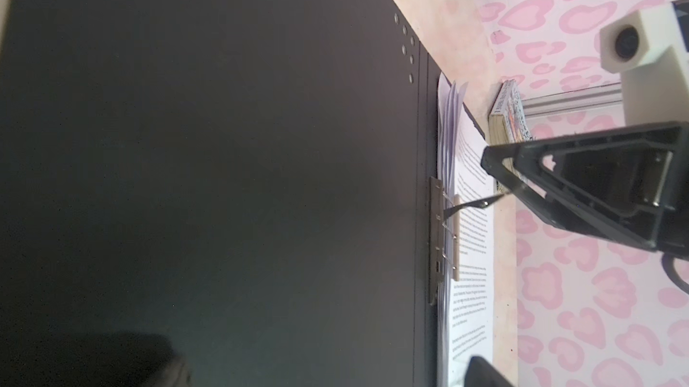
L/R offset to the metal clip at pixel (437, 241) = right by 9.9 centimetres
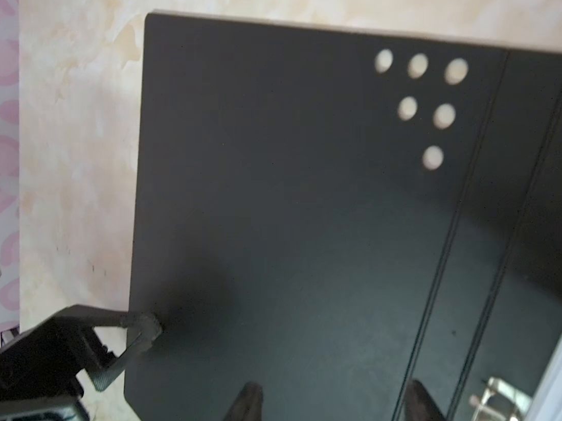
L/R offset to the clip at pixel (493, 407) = right by 6.2 centimetres
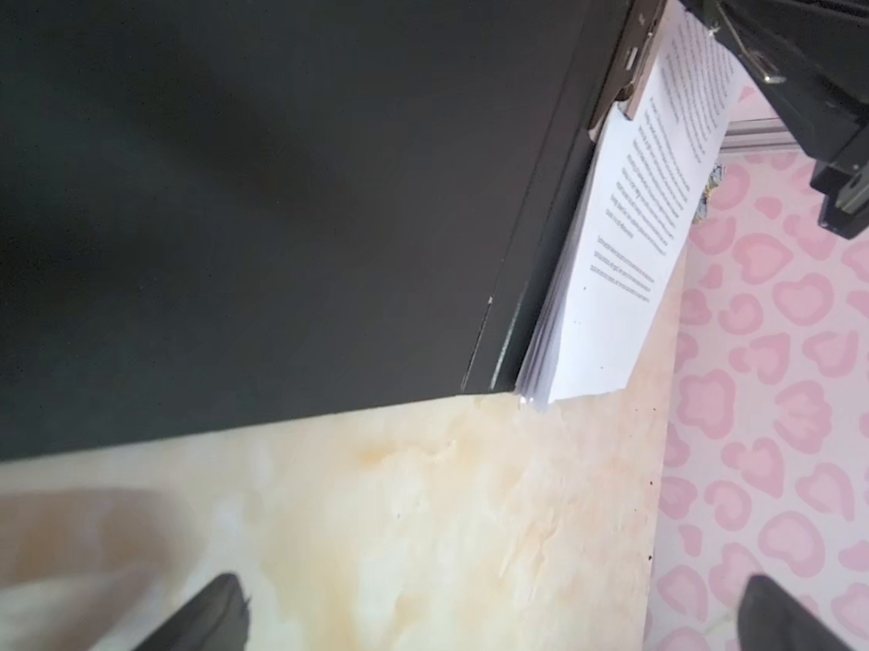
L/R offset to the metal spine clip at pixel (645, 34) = right by 6.7 centimetres
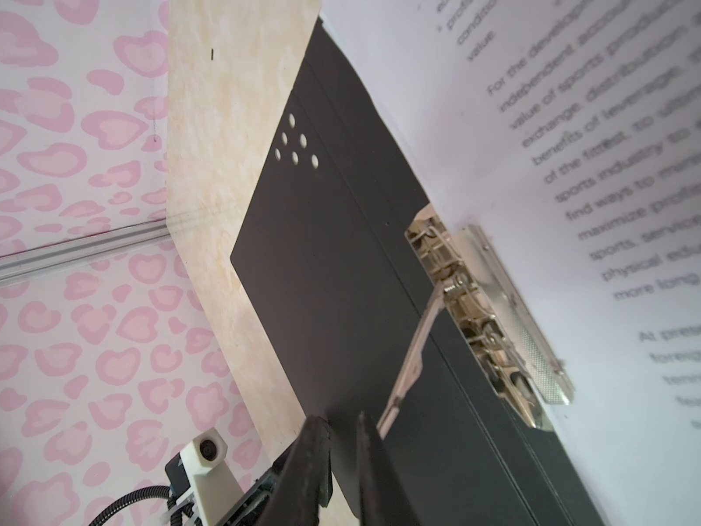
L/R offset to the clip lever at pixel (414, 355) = right by 4.6 centimetres
